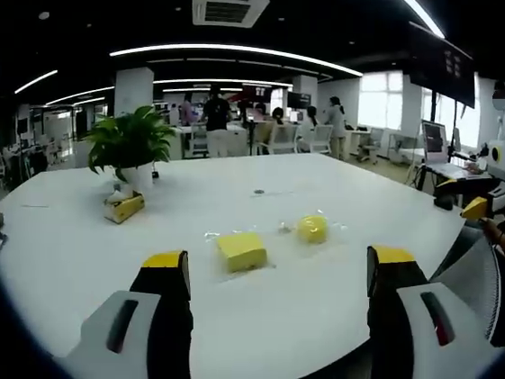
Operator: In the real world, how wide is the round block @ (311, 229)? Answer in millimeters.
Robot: 73 mm.
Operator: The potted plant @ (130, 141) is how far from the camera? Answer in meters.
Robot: 0.471 m.
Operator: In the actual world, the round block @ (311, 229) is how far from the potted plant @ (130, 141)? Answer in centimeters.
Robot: 59.2 cm.
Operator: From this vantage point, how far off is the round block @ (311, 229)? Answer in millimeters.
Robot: 425 mm.
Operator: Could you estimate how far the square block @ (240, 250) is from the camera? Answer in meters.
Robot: 0.332 m.
